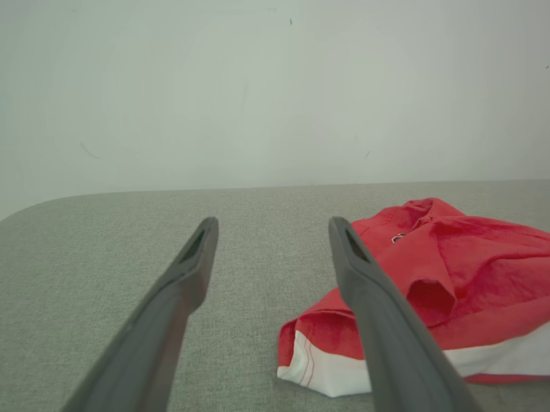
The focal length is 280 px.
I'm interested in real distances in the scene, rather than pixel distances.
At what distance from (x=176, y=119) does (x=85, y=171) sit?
21.3cm

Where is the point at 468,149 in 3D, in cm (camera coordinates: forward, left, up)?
(60.9, -42.6, 12.5)

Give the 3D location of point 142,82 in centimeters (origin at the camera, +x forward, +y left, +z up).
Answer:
(47.4, 23.2, 21.8)

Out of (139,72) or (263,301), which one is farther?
(139,72)

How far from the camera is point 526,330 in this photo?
0.158 meters

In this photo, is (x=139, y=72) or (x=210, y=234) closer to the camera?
(x=210, y=234)

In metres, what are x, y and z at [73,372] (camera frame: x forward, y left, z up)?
(0.170, 0.127, -0.105)

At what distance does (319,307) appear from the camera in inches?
7.25

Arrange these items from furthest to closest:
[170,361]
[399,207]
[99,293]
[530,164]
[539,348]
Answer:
1. [530,164]
2. [399,207]
3. [99,293]
4. [539,348]
5. [170,361]

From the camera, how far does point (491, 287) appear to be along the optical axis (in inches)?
7.55

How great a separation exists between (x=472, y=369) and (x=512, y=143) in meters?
0.659

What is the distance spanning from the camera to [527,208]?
36.3 centimetres

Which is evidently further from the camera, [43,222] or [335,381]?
[43,222]

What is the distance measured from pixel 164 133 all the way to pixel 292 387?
0.481 meters

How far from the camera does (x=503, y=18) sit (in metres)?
0.493

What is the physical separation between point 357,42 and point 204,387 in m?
0.546

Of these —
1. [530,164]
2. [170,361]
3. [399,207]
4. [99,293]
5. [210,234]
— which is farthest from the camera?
[530,164]

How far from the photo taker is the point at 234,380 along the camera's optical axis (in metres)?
0.169

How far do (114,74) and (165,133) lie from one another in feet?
0.420

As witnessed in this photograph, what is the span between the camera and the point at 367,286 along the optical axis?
0.074 m

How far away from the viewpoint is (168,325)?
2.67 inches

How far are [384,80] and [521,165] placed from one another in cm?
41.5

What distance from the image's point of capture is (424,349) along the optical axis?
57 mm
